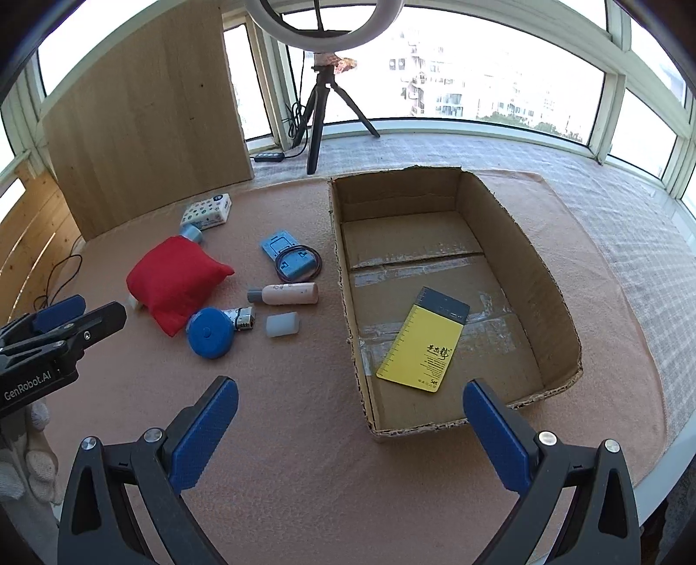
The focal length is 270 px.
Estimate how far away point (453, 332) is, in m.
0.22
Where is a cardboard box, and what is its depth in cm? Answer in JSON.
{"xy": [535, 261], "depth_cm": 19.0}
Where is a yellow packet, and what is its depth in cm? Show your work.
Pixel: (425, 343)
Opposite edges: (399, 330), (452, 354)
Size in pixels = √((452 − 399)² + (354 − 330)²) = 58 px
True size ≈ 4.9 cm
Distance = focal length × true size ÷ size in pixels = 270 × 4.9 ÷ 58 = 22.8 cm
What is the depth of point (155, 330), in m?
0.26
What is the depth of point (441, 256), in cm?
26.9
